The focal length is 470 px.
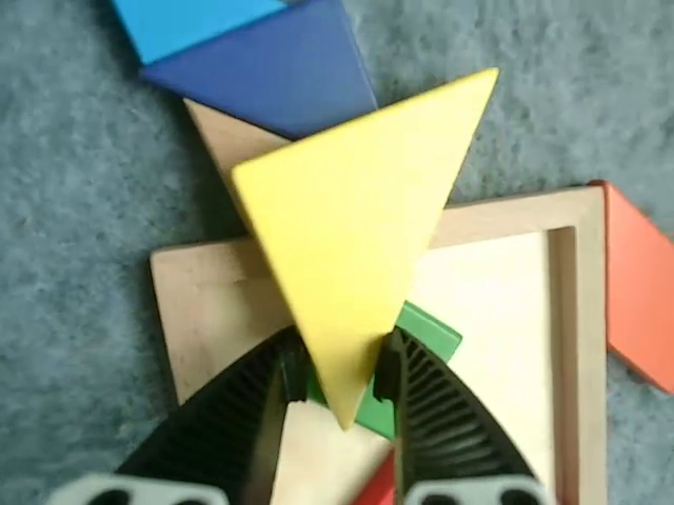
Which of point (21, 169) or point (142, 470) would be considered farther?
point (21, 169)

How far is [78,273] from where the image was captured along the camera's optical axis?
0.372ft

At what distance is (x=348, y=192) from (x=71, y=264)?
68 millimetres

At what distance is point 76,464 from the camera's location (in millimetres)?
121

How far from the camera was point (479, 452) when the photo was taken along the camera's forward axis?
82mm

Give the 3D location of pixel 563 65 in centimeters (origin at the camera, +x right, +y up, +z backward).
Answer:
(5.9, 5.2, -13.2)

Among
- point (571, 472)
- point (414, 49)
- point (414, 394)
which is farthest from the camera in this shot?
point (571, 472)

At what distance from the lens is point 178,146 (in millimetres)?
114

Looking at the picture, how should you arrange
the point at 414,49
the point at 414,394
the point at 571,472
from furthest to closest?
the point at 571,472 > the point at 414,49 > the point at 414,394

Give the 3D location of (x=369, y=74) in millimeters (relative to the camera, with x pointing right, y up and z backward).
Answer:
(5, 45, -120)

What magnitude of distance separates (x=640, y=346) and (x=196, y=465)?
0.132m

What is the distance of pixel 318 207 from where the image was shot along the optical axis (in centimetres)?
10.5

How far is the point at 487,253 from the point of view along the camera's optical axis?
136 mm

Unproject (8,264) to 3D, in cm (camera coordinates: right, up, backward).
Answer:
(-7.8, -0.3, -11.0)

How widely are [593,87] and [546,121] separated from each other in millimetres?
17

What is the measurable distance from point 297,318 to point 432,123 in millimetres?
54

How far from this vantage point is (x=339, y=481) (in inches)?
5.43

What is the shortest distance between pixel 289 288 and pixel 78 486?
53 mm

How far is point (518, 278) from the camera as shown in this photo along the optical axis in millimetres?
140

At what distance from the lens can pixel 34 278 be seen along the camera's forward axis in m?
0.111

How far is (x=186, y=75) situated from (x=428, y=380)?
0.083 m

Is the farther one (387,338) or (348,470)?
(348,470)
